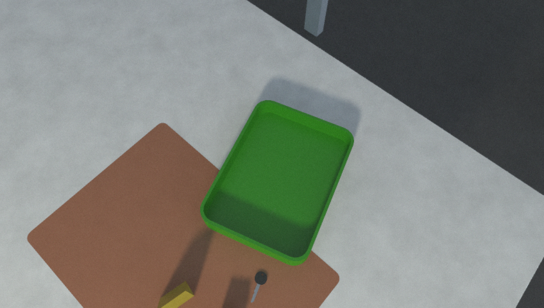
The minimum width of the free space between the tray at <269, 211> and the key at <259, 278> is 3.2 cm.
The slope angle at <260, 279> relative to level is 0°.
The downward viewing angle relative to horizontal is 64°.
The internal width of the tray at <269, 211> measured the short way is 21.0 cm.
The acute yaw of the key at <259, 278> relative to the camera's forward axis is 12°.
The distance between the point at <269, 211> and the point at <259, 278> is 13.0 cm.
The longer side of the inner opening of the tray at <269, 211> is 28.4 cm.
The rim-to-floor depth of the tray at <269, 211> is 4.0 cm.
